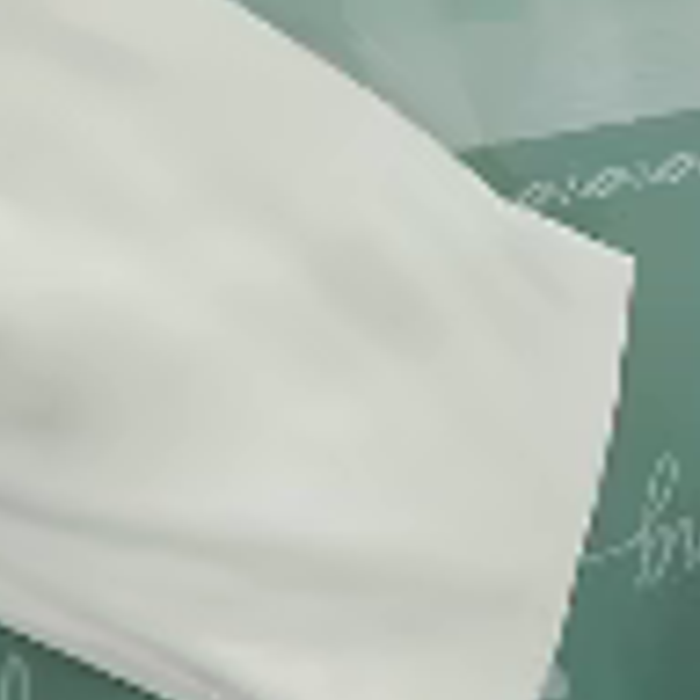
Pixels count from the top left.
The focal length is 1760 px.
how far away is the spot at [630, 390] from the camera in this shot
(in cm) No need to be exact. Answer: 59 centimetres.
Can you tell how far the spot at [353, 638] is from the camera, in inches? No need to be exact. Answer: 19 inches.
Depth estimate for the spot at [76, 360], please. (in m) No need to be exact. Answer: 0.45 metres.
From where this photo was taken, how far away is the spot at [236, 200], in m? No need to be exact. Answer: 0.50 metres.
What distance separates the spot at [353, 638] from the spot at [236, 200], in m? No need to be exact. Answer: 0.13 metres.
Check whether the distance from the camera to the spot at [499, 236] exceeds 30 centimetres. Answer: Yes.
